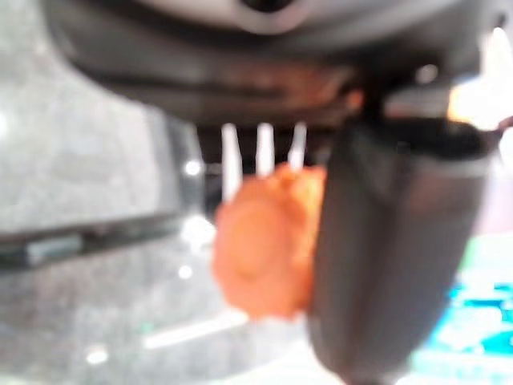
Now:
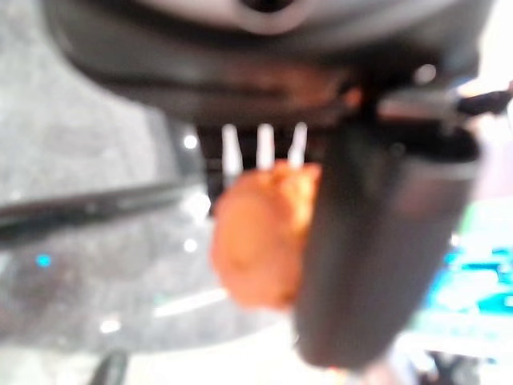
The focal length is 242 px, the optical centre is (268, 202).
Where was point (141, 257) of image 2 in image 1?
[136, 284]
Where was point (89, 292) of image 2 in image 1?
[80, 319]
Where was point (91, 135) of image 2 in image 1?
[100, 163]
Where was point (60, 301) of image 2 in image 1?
[50, 328]
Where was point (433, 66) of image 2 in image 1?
on the gripper
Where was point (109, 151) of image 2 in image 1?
[115, 179]
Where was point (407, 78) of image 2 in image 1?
on the gripper
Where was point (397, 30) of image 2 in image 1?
on the gripper
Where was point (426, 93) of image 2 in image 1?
on the gripper
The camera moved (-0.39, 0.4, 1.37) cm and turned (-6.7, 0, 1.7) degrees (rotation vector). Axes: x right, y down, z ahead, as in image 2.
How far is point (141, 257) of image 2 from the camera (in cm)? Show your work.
Same point in image 1: (136, 284)
Lens distortion: small
With the camera's turn undone = (136, 284) rotated by (6.7, 0, -1.7) degrees = (142, 257)
Disparity in x = 142 - 141 = 1 px, too small to triangulate
Estimated depth ~ 56.2 cm
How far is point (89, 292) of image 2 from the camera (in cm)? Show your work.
Same point in image 1: (80, 319)
Lens distortion: small
With the camera's turn undone = (80, 319) rotated by (6.7, 0, -1.7) degrees = (92, 291)
Disparity in x = 92 - 89 = 3 px, too small to triangulate
Estimated depth ~ 48.5 cm
